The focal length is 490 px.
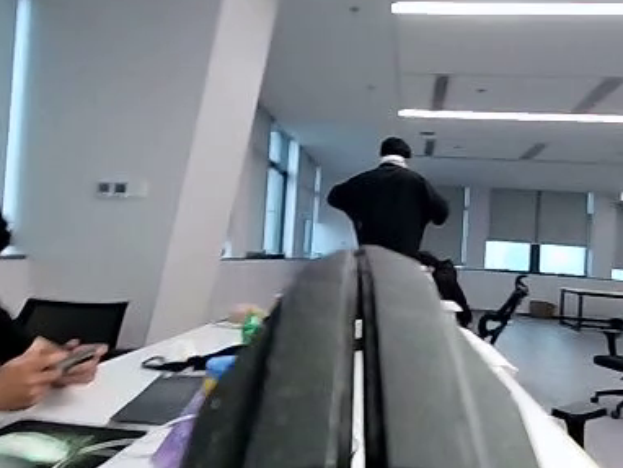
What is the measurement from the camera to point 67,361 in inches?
38.68

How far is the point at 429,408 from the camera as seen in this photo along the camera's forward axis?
5.7cm

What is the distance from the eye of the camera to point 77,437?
0.865 meters

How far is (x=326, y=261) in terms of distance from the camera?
0.286 feet

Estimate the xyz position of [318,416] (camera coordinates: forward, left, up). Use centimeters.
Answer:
(5.7, -0.1, -2.1)

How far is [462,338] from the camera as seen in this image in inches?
2.80

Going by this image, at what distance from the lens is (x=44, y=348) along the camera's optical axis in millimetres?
977

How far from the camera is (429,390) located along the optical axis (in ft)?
0.196

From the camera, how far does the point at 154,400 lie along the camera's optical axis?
1.088 metres

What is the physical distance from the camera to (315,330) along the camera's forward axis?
2.75 inches
